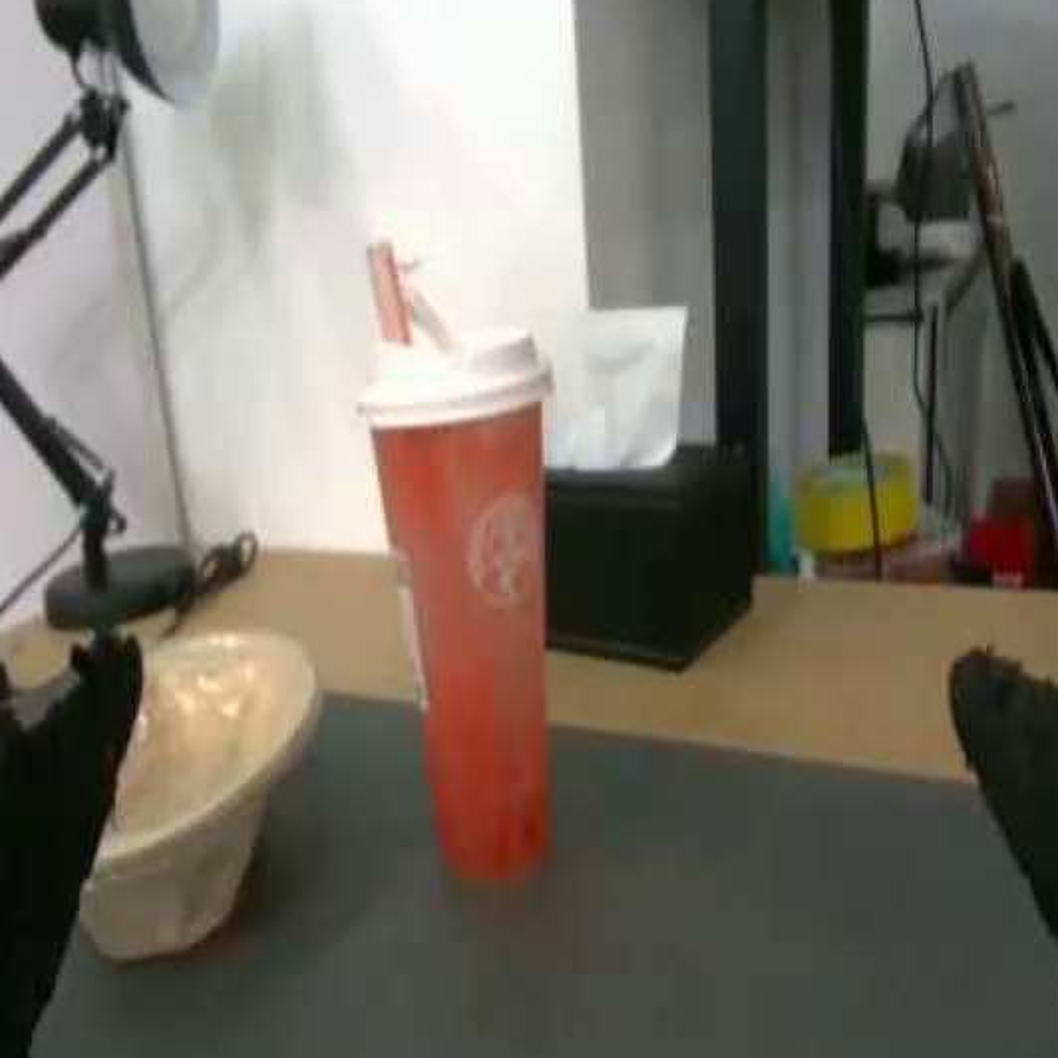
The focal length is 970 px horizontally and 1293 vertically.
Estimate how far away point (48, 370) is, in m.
1.13
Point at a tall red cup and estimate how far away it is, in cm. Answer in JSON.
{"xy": [452, 416], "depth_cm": 39.6}
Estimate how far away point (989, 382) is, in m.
2.77
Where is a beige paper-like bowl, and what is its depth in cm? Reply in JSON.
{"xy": [233, 699], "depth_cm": 56.5}
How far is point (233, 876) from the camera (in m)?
0.46
